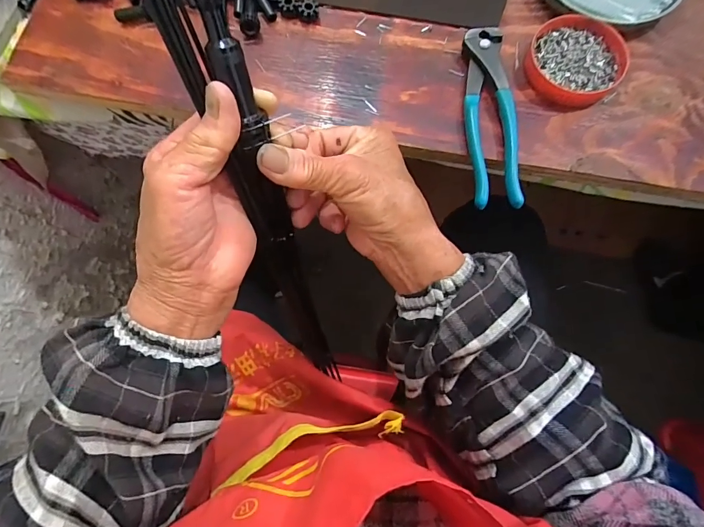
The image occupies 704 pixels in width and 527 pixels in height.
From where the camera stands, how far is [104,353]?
206mm

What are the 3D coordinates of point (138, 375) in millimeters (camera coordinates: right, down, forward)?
(-117, 62, 212)

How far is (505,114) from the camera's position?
0.33 metres

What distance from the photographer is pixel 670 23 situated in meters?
0.36

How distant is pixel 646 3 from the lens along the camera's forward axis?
0.36m

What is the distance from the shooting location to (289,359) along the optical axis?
1.328 ft

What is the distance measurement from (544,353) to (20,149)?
641 mm

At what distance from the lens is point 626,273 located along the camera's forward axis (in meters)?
1.06

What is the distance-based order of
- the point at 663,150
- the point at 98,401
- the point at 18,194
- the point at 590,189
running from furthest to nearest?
the point at 18,194 → the point at 590,189 → the point at 663,150 → the point at 98,401

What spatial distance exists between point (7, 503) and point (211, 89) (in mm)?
233

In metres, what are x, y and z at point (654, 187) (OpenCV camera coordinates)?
(0.256, -0.065, 0.328)

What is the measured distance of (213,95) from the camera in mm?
193

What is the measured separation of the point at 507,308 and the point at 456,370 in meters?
0.05

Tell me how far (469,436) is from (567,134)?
262 millimetres

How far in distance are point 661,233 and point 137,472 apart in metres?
1.13

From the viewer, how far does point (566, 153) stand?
33.2 cm

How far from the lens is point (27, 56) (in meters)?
0.36

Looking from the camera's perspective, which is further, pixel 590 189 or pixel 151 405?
pixel 590 189

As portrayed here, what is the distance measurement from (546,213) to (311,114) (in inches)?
40.46

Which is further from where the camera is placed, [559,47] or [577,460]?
[559,47]

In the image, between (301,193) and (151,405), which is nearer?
(151,405)

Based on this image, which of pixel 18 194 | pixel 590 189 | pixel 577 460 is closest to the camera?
pixel 577 460

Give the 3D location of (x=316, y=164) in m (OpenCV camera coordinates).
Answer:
(-0.021, -0.059, 0.233)
